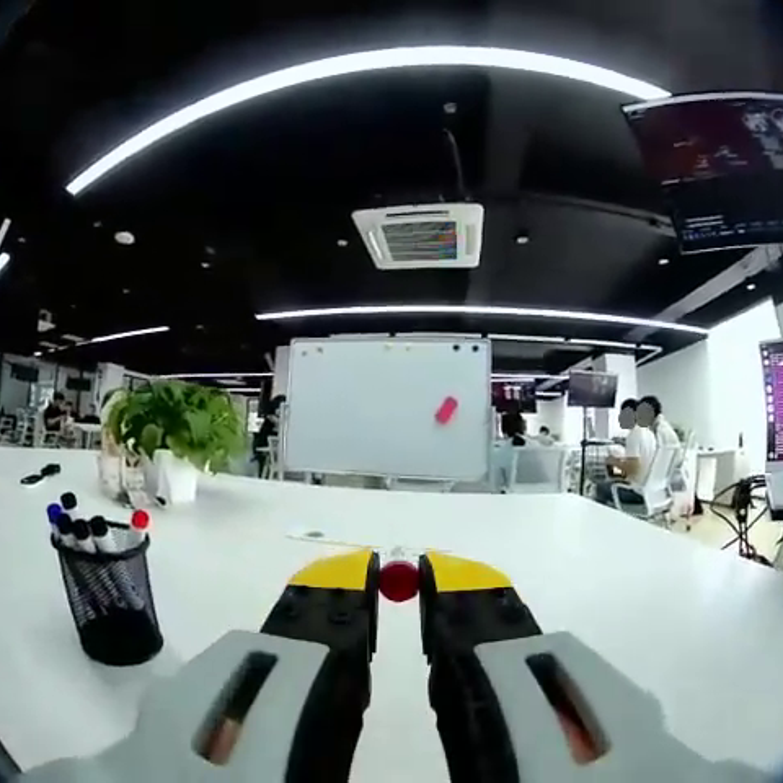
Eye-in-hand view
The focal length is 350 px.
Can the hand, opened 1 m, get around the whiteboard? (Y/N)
Y.
